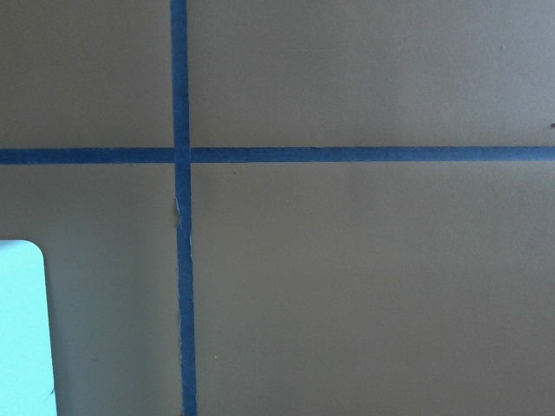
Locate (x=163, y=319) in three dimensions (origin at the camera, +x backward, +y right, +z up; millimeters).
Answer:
(-272, -78, -77)

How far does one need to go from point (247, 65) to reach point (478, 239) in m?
0.20

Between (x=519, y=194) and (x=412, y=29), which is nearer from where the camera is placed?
(x=412, y=29)

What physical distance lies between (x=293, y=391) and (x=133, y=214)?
0.17m

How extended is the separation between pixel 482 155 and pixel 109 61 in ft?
0.84

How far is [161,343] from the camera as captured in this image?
274mm

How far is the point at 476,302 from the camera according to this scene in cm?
29.4

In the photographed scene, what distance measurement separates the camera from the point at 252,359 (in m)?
0.28

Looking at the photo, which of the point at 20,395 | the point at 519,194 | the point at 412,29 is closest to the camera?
the point at 20,395

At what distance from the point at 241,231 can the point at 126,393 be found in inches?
5.45

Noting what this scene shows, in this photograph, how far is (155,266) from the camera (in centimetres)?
26.7

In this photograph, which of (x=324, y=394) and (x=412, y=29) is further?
(x=324, y=394)

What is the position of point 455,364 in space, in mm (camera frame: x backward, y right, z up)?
(-298, 132, -118)

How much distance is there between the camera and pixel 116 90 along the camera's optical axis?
0.25 m

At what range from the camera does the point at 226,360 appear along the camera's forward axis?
28.1 centimetres

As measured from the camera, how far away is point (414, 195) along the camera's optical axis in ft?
0.91

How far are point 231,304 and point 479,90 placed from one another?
225 mm

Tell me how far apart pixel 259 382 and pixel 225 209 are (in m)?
0.13

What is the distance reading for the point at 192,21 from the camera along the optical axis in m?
0.25

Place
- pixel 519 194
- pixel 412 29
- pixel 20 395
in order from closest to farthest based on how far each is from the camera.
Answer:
pixel 20 395, pixel 412 29, pixel 519 194

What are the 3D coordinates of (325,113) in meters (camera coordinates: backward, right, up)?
(-0.266, 0.031, 0.061)

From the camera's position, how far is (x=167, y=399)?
11.02 inches

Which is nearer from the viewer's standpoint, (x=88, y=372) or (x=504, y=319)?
(x=88, y=372)
